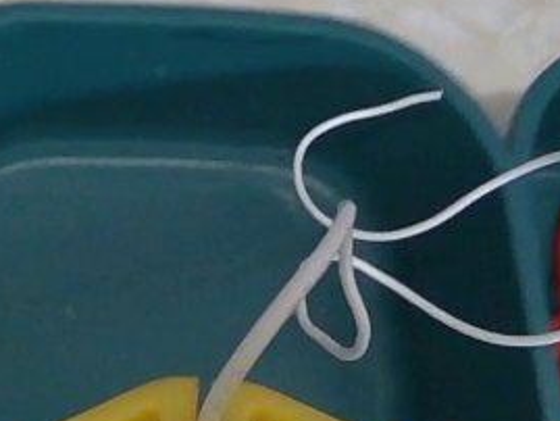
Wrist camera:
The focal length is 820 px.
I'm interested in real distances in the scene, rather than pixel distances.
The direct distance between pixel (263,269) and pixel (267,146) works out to 3.7 cm.
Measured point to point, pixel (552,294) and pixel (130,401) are 21.2 cm apart.
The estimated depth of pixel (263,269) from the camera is 24.8 cm.
